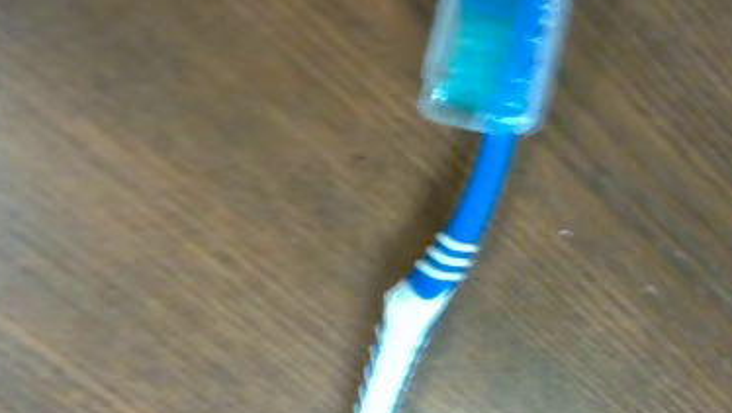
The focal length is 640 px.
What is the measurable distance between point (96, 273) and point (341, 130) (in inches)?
2.40

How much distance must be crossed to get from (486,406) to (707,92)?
8.8 centimetres

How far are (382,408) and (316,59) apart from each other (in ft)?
0.26

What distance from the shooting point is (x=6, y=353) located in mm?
139

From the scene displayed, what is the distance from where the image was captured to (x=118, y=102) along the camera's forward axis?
0.13 m

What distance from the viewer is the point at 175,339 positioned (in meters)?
0.14

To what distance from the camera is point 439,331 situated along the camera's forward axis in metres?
0.15

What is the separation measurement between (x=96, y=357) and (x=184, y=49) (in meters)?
0.07

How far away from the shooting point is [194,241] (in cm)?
13.8

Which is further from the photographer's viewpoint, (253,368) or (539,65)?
(253,368)

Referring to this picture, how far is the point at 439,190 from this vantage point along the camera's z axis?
0.14 metres

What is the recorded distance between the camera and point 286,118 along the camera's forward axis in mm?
136

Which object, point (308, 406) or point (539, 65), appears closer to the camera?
point (539, 65)

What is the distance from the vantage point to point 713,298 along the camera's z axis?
5.92 inches

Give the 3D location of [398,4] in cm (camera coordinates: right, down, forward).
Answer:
(0.7, -4.1, 13.4)

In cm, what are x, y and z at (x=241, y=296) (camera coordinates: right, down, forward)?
(-2.7, 2.0, 14.1)

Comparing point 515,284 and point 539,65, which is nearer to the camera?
point 539,65

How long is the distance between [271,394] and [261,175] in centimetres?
5.1

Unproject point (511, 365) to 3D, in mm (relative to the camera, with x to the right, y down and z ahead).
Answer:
(35, 38, 149)

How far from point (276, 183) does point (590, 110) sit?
0.07 m

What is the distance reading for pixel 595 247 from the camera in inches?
5.74
